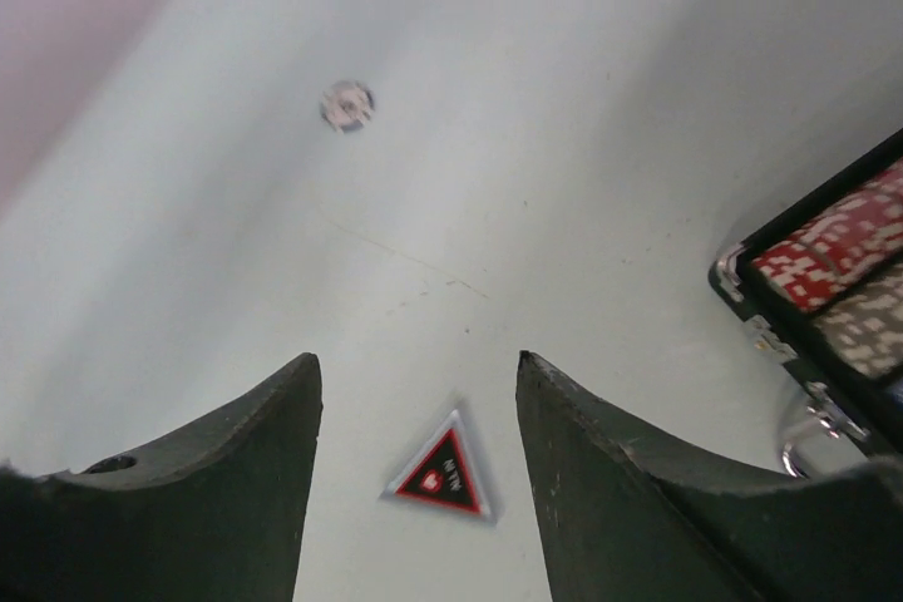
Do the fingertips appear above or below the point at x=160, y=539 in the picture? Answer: Above.
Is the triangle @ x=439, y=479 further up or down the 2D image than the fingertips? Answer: Down.
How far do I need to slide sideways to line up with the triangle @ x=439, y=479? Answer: Right by 1.2 centimeters.
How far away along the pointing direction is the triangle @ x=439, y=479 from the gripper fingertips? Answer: 4.1 centimeters.
